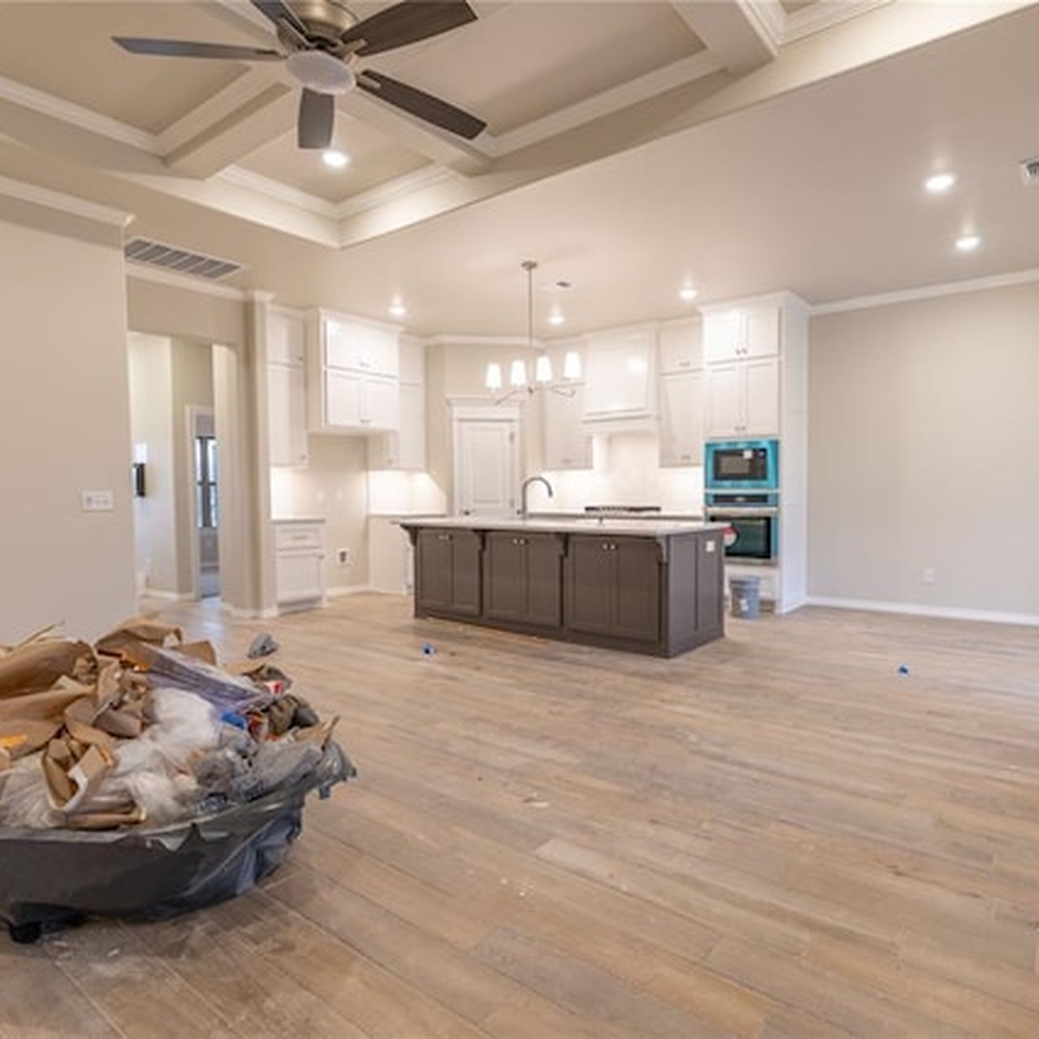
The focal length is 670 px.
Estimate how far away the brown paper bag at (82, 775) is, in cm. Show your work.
Edges: (67, 738), (67, 812)
Real size ≈ 19.1 cm
Size in the image = 812 − 738 = 74 px
Distance from the camera = focal length × real size ÷ size in the image = 670 × 19.1 ÷ 74 = 172.9 cm
